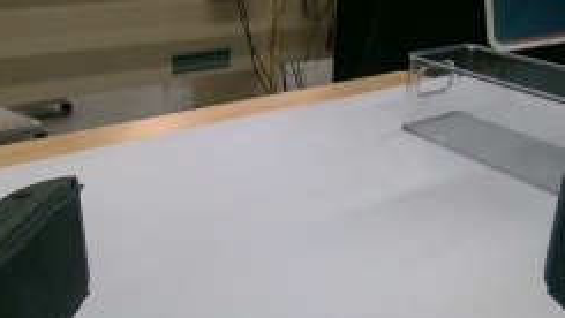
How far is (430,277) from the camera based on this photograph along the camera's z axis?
287 millimetres

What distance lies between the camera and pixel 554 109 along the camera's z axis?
404 mm

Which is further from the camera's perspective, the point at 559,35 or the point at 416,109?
the point at 416,109

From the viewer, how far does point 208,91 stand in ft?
6.81

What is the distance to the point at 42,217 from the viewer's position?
77 mm

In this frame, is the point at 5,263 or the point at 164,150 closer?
the point at 5,263

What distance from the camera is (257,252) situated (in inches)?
11.77

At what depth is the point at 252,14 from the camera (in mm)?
1636

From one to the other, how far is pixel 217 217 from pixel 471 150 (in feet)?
0.80

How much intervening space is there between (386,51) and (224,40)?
1.696 ft

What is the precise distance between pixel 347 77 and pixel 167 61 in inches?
22.14

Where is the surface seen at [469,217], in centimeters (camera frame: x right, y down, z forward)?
(12.8, 4.1, 34.9)

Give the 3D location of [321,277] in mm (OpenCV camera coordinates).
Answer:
(22, 67, 282)

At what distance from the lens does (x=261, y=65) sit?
1.73 metres

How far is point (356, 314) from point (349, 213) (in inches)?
3.96

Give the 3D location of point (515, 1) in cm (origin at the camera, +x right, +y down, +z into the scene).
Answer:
(16.6, -11.3, 36.6)

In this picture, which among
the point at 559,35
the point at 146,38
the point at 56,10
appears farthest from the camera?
the point at 146,38

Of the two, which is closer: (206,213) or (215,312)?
(215,312)

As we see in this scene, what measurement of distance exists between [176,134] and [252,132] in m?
0.07

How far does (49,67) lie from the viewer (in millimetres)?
1335

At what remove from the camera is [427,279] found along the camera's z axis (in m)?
0.28

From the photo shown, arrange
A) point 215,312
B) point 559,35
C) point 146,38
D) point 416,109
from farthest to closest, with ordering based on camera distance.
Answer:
point 146,38
point 416,109
point 559,35
point 215,312

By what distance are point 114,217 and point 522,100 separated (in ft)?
1.08
